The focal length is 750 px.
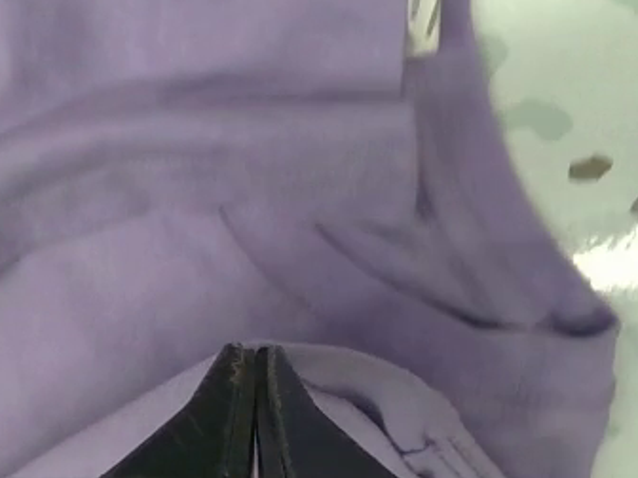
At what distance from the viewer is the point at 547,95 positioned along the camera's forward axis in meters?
0.198

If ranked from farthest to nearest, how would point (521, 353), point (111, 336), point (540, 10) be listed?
1. point (111, 336)
2. point (521, 353)
3. point (540, 10)

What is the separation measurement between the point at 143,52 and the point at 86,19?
20 mm

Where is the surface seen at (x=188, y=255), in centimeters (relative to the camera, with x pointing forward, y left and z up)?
(22.6, 4.0, -0.5)

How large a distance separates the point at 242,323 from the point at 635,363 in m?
0.112

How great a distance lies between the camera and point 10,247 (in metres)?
0.237

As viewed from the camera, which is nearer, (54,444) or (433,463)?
(433,463)

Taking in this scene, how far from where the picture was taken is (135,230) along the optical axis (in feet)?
0.745

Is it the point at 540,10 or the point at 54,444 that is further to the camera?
the point at 54,444

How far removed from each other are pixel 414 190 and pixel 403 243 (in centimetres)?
1.5

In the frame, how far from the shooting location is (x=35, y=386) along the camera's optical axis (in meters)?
0.247

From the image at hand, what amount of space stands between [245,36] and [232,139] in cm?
2.8

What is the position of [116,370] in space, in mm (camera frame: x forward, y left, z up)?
(240, 67, -43)

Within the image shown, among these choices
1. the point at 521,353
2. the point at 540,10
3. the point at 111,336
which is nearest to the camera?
the point at 540,10

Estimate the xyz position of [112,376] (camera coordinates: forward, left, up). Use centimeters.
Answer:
(24.1, 6.8, -4.6)

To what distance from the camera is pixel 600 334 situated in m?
0.208

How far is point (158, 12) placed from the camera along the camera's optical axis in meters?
0.210

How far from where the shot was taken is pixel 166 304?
0.231 m

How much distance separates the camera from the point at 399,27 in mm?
200

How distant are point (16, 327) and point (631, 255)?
190 millimetres

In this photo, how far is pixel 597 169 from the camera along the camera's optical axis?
7.86 inches

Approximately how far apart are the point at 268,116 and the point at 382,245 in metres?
0.048
